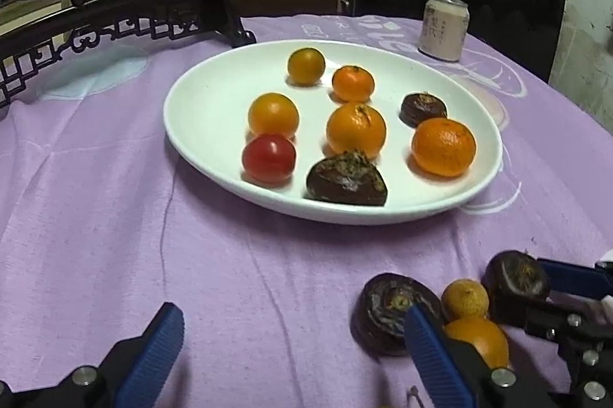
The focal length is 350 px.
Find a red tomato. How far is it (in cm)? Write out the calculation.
Pixel: (269, 156)
Endpoints: (242, 159), (295, 159)
Size in the image = 295 − 242 = 53 px
Physical size ≈ 3.1 cm
Depth = focal length × physical size ÷ size in the image = 350 × 3.1 ÷ 53 = 20.5 cm
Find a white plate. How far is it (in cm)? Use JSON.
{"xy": [205, 110], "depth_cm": 26.6}
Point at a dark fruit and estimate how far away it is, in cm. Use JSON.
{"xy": [385, 300], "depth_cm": 14.7}
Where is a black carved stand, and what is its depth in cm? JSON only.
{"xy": [101, 19], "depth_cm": 31.3}
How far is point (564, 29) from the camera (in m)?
1.006
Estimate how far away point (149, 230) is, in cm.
19.0
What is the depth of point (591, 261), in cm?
18.5
